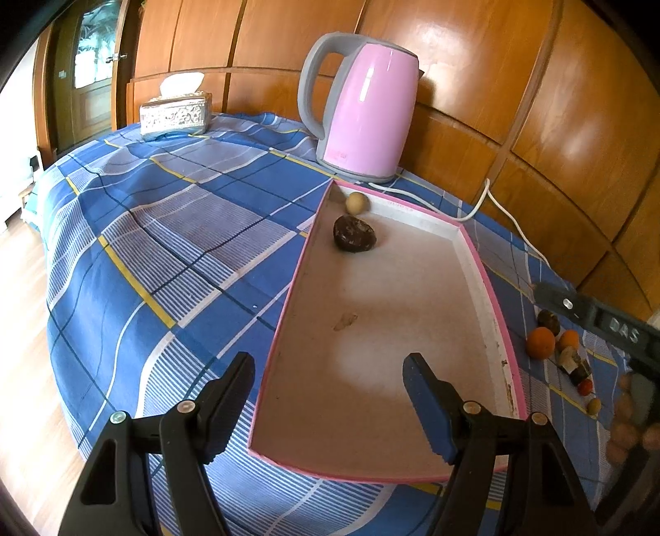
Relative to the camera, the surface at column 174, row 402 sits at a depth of 12 cm.
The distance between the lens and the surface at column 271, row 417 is 13 cm.
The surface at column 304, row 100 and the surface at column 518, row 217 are 49 cm apart.
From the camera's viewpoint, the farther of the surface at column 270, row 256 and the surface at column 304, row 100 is the surface at column 304, row 100.
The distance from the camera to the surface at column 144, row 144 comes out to 38 cm.
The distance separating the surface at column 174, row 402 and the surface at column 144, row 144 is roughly 56 cm.
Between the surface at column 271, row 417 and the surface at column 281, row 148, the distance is 46 cm.
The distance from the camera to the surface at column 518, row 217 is 43 cm.
